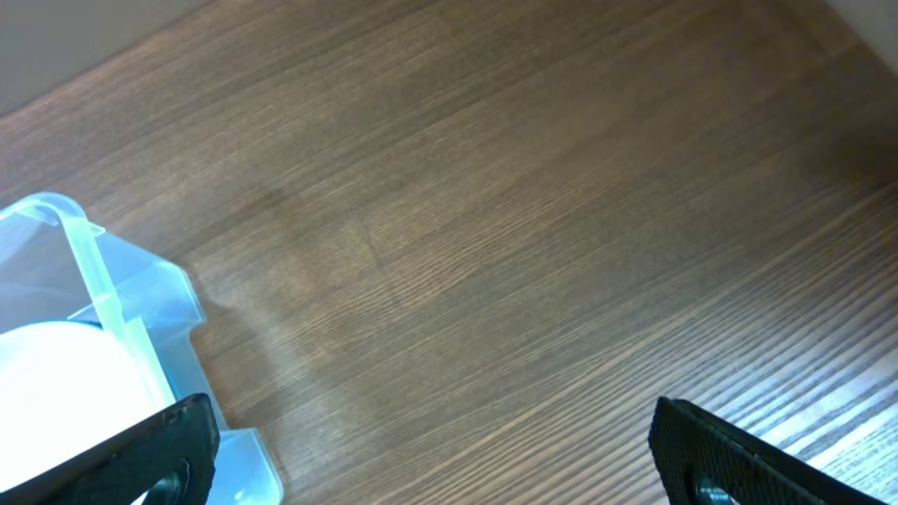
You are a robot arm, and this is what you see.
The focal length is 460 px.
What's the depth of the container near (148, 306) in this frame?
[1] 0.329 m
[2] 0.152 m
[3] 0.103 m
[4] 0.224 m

[1]

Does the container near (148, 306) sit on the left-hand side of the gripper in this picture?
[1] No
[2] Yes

[2]

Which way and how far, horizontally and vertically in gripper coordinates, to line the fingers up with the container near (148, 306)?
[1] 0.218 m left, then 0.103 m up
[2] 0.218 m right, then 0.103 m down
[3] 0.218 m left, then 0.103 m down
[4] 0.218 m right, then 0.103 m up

[3]

